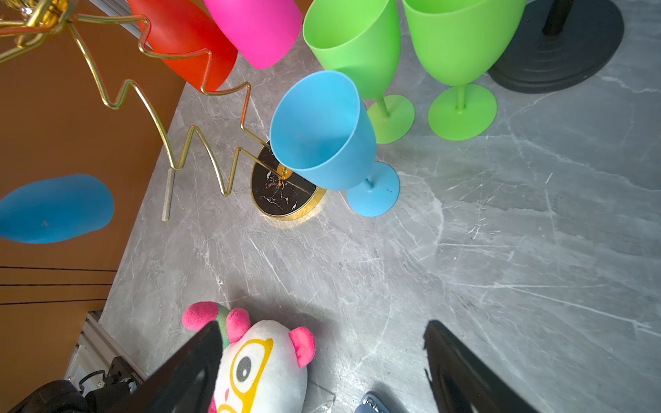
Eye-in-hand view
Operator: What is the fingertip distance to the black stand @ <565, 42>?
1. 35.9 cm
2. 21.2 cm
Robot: 1.
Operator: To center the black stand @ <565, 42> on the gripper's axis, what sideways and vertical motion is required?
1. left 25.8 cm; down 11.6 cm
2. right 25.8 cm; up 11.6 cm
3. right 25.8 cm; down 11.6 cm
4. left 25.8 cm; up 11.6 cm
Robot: 2.
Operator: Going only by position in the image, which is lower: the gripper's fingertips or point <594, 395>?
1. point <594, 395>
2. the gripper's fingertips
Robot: 1.
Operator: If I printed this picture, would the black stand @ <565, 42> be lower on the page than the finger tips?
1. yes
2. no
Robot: 2.
